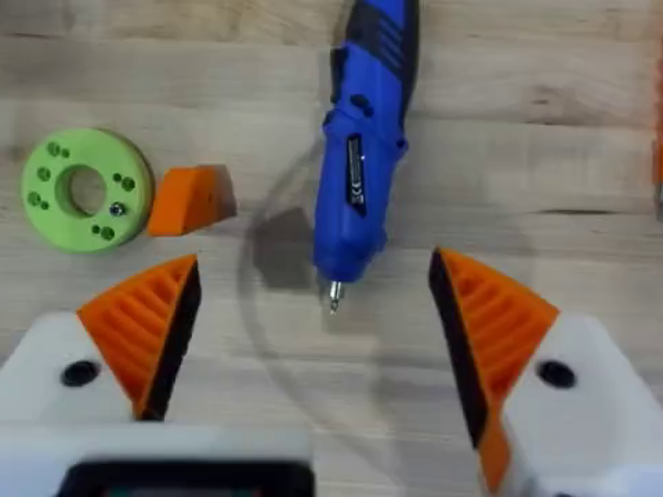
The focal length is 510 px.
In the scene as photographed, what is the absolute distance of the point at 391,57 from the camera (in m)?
0.31

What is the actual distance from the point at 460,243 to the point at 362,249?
82mm

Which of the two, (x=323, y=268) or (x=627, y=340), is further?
(x=627, y=340)

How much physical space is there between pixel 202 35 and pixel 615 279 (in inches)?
13.30

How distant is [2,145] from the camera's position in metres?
0.36

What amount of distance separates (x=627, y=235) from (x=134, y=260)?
0.35 m

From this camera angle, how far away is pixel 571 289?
0.37 meters

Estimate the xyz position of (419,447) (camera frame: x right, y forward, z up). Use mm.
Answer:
(66, 389, -151)

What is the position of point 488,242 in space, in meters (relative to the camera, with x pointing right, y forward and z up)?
(0.111, 0.366, 0.005)

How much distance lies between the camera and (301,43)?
34.7 centimetres

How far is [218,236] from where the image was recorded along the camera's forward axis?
0.37m

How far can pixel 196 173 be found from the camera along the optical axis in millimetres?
313

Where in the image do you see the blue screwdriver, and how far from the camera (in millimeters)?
[359, 152], 315 millimeters

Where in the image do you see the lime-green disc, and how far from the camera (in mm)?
(87, 189), 360 mm

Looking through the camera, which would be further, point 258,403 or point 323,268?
point 258,403

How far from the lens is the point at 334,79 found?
1.074 feet

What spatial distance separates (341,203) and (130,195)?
0.485 ft

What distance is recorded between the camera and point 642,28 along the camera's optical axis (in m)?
0.35
